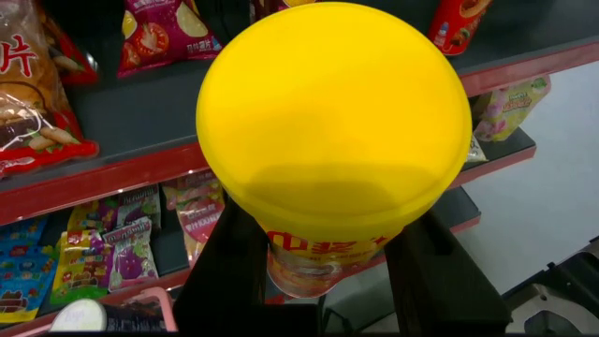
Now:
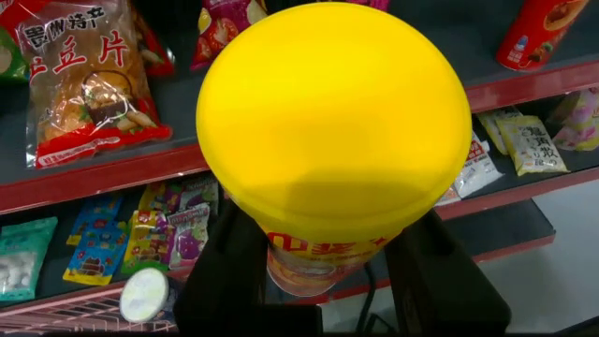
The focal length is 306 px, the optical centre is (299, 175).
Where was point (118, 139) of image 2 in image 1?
[32, 159]
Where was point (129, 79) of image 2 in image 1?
[41, 90]
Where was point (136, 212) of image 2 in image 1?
[64, 233]
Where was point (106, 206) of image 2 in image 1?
[25, 230]
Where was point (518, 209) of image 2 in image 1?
[449, 195]
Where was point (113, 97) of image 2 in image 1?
[22, 113]
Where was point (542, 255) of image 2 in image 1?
[472, 234]
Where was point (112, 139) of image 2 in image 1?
[24, 159]
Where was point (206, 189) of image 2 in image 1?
[146, 201]
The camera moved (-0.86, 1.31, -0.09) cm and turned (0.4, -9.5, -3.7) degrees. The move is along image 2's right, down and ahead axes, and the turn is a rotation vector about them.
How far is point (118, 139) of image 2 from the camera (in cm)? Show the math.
Match in image 1: (32, 159)
Lens distortion: small
Corrected for the turn = (32, 159) rotated by (-0.4, 9.5, 3.7) degrees = (112, 149)
Parallax in y = 149 - 139 = 10 px
Pixels from centre = 149 - 175 = -26 px
Depth = (focal length · move down - pixels from centre · move ahead) / parallax = (306 · 1.31 - (-26) · (-0.09)) / 10 = (400.86 - 2.34) / 10 = 398.52 / 10 = 39.9 cm
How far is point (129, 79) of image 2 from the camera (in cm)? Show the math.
Match in image 1: (41, 90)
Lens distortion: small
Corrected for the turn = (41, 90) rotated by (-0.4, 9.5, 3.7) degrees = (123, 88)
Parallax in y = 88 - 79 = 9 px, too small to triangulate
Depth ≈ 40.4 cm
